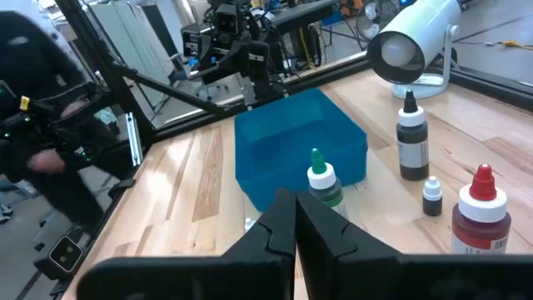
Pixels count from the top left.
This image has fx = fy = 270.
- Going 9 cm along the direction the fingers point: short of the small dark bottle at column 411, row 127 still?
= Yes.
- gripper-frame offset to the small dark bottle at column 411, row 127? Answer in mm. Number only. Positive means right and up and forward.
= (158, -28, 208)
